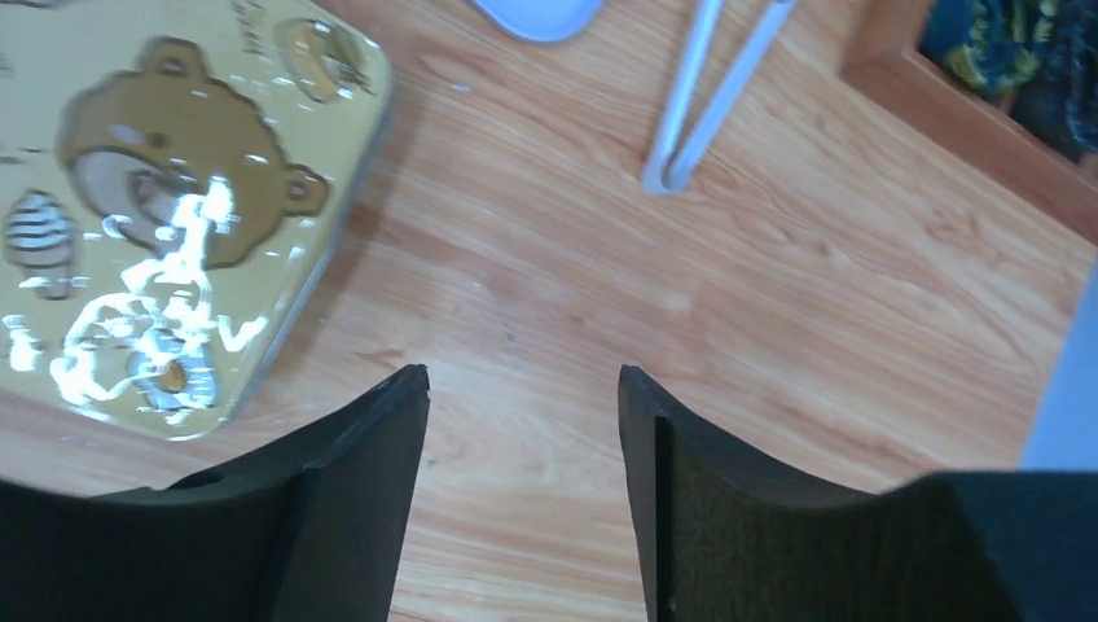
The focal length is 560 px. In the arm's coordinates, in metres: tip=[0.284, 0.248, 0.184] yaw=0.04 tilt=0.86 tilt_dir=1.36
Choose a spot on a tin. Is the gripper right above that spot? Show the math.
Tin: at (143, 195)
Where the gripper would land: (450, 329)
Offset right in the picture ≈ -0.122 m
Offset up in the picture ≈ 0.058 m
Picture right, in the arm's axes = (cos(yaw), sin(yaw)) = (cos(0.04), sin(0.04)) = (0.999, 0.040)
Picture up, in the arm's axes = (-sin(yaw), cos(yaw)) = (-0.040, 0.999)
Move = offset right × picture right + offset up × picture up = -0.122 × (0.999, 0.040) + 0.058 × (-0.040, 0.999) = (-0.124, 0.053) m
New position = tip + move = (0.284, 0.248) + (-0.124, 0.053) = (0.160, 0.301) m
Length of the move = √((-0.124)² + 0.053²) = 0.135 m
Lined up (within 0.02 m)? 0.135 ≥ 0.02, so no
